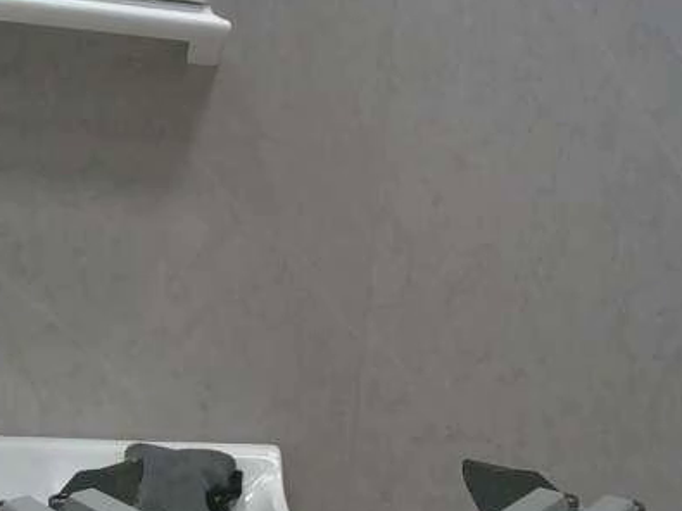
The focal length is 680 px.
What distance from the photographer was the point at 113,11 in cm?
49.0

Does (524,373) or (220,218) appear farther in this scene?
(524,373)

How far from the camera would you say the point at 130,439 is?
2.066 ft

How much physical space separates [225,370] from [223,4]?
341mm

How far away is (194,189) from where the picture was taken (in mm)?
624

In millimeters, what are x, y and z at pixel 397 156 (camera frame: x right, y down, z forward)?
(53, -95, 669)

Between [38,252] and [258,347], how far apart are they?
226mm

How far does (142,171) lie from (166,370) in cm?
19.1

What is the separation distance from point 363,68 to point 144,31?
8.72 inches

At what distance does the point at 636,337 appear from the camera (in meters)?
0.748

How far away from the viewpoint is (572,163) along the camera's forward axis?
0.713 meters

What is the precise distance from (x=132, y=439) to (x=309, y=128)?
0.348m

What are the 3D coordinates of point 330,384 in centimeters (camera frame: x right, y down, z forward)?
(-1.2, 13.1, 67.6)

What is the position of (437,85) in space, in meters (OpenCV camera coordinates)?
(0.090, -0.162, 0.673)

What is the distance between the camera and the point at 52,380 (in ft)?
1.993

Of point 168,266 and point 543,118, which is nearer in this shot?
point 168,266

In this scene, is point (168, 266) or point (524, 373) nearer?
point (168, 266)

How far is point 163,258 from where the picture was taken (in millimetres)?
623

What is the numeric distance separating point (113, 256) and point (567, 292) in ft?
1.521

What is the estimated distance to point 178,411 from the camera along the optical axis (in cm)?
63.9

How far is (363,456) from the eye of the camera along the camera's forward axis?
2.272 ft
